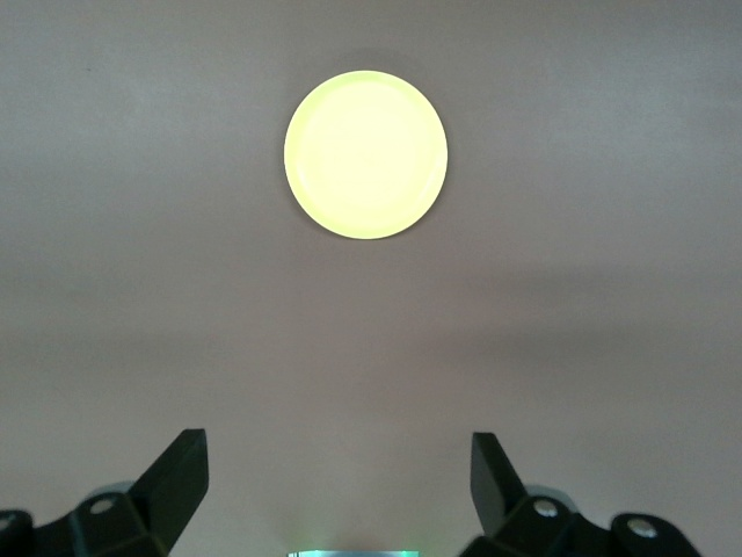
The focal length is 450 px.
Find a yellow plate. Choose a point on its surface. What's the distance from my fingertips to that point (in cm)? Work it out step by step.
Where the fingertips would meet: at (344, 443), depth: about 16.4 cm
Yellow plate: at (364, 147), depth: about 51.3 cm
Forward = object depth - fingertip depth = 51.3 - 16.4 = 34.9 cm
Right of the fingertips: about 0.0 cm
Down from the fingertips: about -21.1 cm
Straight-line distance = sqrt(forward^2 + right^2 + down^2) = sqrt(34.9^2 + 0.0^2 + (-21.1)^2) = 40.8 cm
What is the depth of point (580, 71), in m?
0.504
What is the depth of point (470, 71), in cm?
50.3
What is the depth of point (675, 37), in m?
0.498
